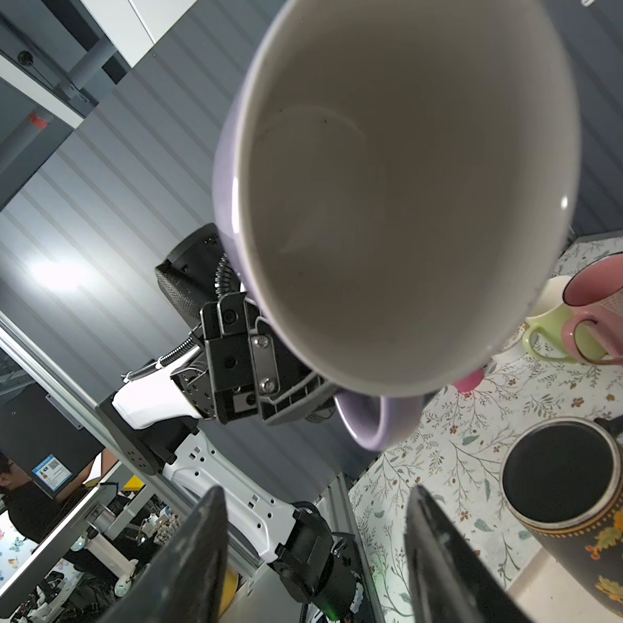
The move that takes the tool tip to the dark mug at (599,511), in its own frame, is 205mm to the right, 150mm down and 97mm forward.
